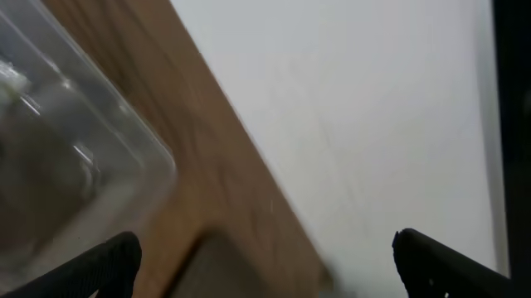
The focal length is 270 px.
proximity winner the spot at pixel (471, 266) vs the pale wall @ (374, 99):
the spot at pixel (471, 266)
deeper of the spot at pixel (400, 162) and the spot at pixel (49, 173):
the spot at pixel (400, 162)
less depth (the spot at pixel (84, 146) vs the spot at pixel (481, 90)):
the spot at pixel (84, 146)
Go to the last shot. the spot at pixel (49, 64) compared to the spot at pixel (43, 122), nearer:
the spot at pixel (49, 64)
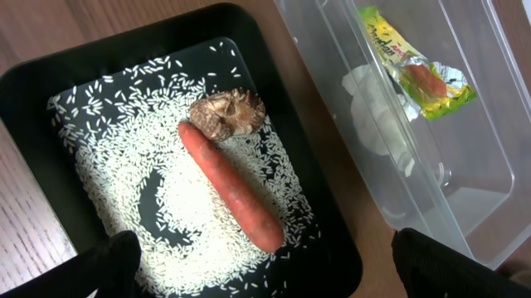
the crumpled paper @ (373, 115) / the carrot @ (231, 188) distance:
128 millimeters
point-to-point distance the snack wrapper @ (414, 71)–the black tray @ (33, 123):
311 millimeters
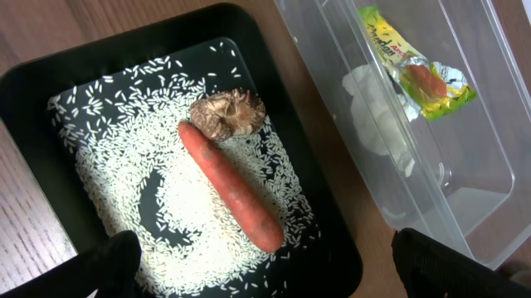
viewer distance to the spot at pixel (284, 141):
260 millimeters
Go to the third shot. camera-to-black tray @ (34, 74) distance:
182 millimeters
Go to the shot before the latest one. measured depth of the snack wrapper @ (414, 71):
241 millimeters
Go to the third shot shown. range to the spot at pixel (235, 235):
247 millimeters
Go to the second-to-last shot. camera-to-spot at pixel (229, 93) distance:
229 millimeters
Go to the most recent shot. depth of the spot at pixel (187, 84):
239 millimeters
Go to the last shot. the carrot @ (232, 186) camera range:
222 millimeters
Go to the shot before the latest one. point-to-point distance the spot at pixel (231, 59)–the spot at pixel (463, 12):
209 millimeters
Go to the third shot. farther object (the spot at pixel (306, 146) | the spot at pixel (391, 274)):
the spot at pixel (391, 274)
